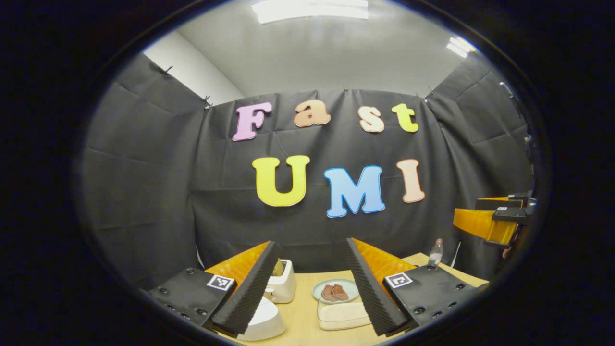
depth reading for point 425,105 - 81.3 centimetres
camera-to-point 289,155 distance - 94.4 centimetres
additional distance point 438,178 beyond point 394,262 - 64.5 centimetres
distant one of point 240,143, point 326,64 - point 326,64
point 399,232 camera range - 78.0 centimetres
